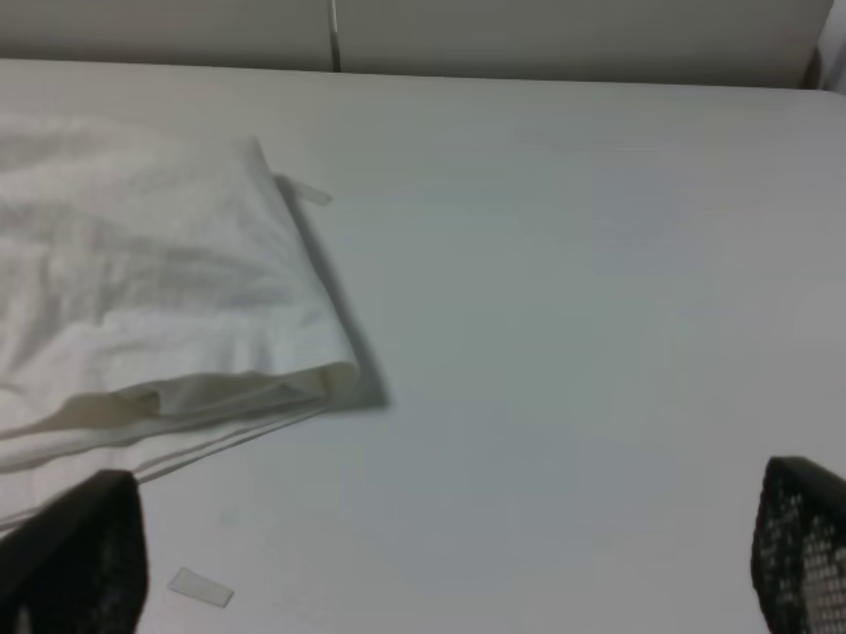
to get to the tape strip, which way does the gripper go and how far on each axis Left 97mm / down 161mm / forward 173mm.
